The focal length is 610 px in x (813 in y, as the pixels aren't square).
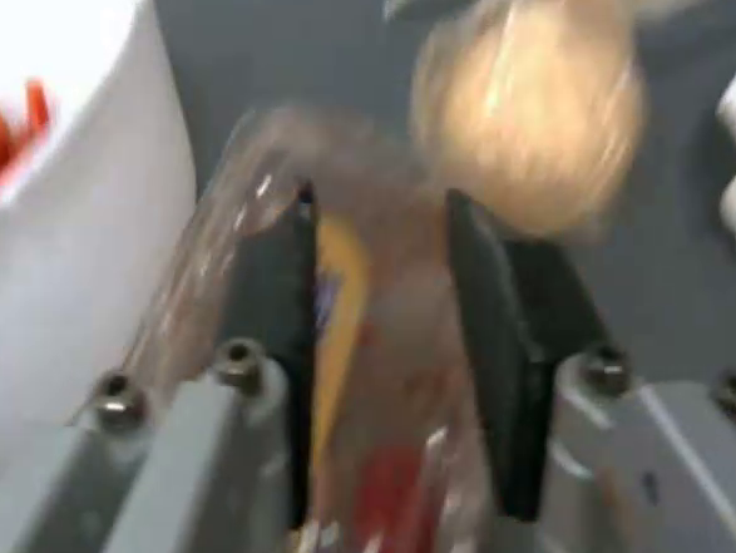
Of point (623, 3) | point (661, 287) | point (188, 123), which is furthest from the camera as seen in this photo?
point (188, 123)

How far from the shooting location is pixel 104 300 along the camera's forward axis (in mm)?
237

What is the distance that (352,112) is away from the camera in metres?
0.296

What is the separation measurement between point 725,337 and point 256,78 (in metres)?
0.241

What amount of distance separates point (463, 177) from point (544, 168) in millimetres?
29

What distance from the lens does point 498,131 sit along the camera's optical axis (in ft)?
0.703

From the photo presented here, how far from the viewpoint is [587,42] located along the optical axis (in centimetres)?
20.9

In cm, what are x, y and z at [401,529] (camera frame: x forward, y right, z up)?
(14.7, 0.8, -4.5)

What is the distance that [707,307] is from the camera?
0.200 m

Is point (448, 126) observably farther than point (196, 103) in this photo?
No

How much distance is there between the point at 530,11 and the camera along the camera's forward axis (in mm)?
212

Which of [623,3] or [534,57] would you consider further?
[623,3]

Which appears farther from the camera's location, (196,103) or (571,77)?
(196,103)

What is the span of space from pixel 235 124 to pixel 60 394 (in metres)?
0.135

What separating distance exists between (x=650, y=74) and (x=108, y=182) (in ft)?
0.723

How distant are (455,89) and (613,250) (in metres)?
0.071

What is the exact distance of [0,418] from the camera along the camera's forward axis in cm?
22.4

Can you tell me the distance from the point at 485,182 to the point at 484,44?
38mm

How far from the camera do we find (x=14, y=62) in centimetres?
34.5

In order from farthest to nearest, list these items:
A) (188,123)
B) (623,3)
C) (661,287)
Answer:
(188,123), (623,3), (661,287)

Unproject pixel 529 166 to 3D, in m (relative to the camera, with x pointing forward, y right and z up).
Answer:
(0.212, 0.055, 0.029)

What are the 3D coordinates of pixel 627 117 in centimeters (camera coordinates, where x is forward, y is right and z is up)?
(21.4, 9.0, 4.2)

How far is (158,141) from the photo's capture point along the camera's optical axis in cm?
25.0
